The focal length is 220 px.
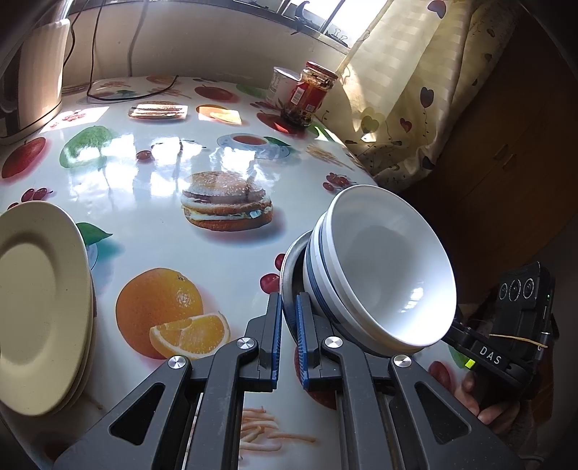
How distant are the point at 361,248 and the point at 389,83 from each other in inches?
20.53

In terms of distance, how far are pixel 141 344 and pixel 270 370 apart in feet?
0.32

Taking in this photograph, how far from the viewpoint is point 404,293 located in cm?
15.0

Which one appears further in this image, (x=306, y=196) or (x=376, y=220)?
(x=306, y=196)

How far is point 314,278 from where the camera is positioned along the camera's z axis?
0.11 meters

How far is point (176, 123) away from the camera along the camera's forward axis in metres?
0.25

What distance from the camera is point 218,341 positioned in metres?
0.13

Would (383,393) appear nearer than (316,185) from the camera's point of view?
Yes

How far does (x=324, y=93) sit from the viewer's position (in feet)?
1.12

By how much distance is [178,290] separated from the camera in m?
0.14

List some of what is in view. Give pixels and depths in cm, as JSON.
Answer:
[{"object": "metal bowl", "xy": [291, 266], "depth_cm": 13.4}, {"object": "worktop", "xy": [145, 203], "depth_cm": 16.6}, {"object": "white bowls", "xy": [383, 275], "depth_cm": 15.8}]

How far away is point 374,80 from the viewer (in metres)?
0.43

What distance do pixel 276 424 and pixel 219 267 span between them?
0.414 feet

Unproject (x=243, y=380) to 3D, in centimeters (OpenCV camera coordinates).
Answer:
(-1.5, 4.7, 6.4)

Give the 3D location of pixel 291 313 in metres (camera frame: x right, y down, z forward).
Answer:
(0.002, 0.040, 0.120)

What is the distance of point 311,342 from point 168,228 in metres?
0.15

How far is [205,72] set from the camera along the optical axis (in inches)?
16.00

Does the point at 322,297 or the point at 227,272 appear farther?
the point at 227,272
